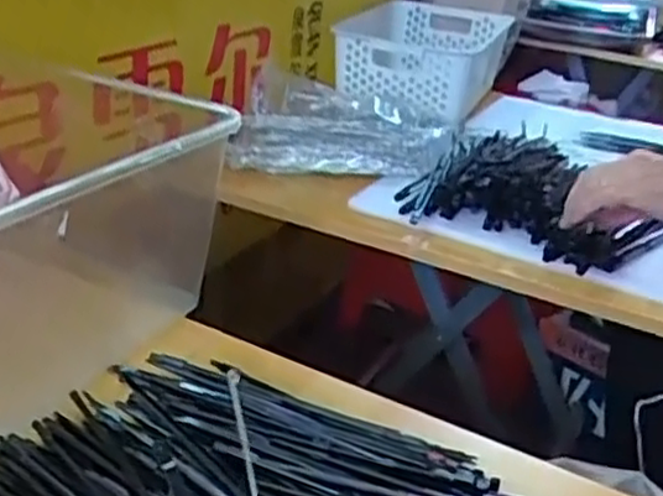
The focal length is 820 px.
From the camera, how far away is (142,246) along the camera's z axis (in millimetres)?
573

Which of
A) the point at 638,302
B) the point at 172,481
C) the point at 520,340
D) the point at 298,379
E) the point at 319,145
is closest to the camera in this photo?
the point at 172,481

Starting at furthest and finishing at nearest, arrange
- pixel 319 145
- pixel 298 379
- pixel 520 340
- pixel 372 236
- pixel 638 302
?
pixel 520 340
pixel 319 145
pixel 372 236
pixel 638 302
pixel 298 379

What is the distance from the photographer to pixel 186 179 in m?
0.548

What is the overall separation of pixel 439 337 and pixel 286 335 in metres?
0.360

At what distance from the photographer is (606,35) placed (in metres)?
1.376

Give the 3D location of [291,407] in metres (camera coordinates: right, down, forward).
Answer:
(-0.022, 0.088, 0.453)

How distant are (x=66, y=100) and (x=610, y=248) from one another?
509 millimetres

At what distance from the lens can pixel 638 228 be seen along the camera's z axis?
2.558 feet

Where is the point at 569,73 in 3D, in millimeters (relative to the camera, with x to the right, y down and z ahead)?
(397, -291, 1376)

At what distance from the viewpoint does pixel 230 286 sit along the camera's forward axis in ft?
4.055

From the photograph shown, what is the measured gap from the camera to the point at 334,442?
0.425 meters

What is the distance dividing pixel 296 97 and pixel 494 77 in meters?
0.476

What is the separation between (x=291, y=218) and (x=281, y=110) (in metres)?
0.177

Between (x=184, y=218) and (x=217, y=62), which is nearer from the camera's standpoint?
(x=184, y=218)

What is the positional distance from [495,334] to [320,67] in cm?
45.5

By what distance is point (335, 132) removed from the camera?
94.9 cm

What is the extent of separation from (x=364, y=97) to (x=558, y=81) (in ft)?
1.324

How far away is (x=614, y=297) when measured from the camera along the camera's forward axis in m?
0.730

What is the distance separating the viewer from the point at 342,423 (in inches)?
17.43

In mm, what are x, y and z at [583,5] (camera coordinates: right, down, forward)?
(461, -444, 1512)

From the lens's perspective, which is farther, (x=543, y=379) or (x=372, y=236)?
(x=543, y=379)

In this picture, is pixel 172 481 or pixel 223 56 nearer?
pixel 172 481
